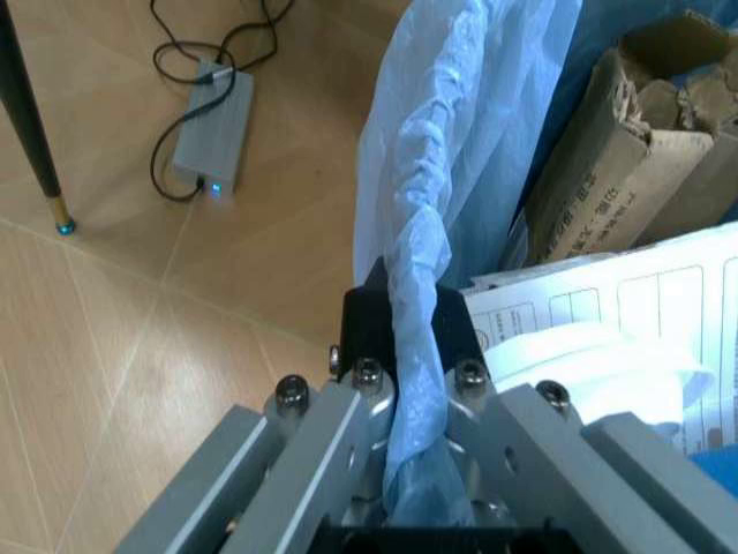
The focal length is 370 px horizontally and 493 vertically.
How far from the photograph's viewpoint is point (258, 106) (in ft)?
3.221

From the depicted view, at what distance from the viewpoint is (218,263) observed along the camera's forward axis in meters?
0.835

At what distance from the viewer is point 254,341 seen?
2.652 feet

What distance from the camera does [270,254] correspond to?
876 mm

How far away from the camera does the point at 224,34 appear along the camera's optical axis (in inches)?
40.00

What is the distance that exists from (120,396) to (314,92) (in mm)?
732

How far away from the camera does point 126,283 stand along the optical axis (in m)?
0.767

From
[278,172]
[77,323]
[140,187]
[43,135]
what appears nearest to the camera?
[43,135]

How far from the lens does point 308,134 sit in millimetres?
1001

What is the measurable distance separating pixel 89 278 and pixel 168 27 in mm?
546

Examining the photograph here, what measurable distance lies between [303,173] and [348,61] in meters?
0.345

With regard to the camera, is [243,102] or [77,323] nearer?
[77,323]

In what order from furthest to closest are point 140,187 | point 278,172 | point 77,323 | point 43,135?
point 278,172, point 140,187, point 77,323, point 43,135

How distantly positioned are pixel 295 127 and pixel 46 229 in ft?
1.872

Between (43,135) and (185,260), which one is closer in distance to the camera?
(43,135)

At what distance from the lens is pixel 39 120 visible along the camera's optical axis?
581 millimetres

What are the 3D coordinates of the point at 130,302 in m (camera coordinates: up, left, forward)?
(-0.029, 0.482, 0.760)

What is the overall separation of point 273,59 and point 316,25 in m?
0.177

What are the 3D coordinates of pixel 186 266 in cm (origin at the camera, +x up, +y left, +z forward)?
(2.9, 39.3, 81.2)

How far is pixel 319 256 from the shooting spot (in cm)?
90.8

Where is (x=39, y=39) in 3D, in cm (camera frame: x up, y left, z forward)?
(42.7, 76.0, 86.0)

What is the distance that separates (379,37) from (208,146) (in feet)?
2.056

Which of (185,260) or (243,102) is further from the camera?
(243,102)
